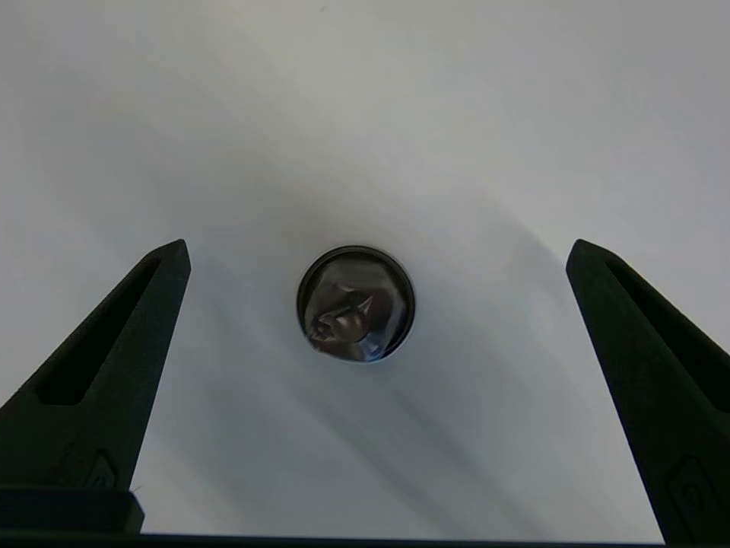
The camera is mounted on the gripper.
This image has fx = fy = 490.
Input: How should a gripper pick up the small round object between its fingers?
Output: Center the fingers on either side of it and close them gently around its rim.
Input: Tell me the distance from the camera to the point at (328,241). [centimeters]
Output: ~15.6 centimeters
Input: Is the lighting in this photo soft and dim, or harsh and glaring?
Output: Soft and fairly dim
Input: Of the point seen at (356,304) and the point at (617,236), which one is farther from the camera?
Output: the point at (617,236)
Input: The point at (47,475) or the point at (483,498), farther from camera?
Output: the point at (483,498)
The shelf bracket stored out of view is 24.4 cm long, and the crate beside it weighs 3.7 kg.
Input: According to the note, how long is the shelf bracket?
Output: The shelf bracket is 24.4 cm long.
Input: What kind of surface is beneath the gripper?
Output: A plain, whitish flat surface
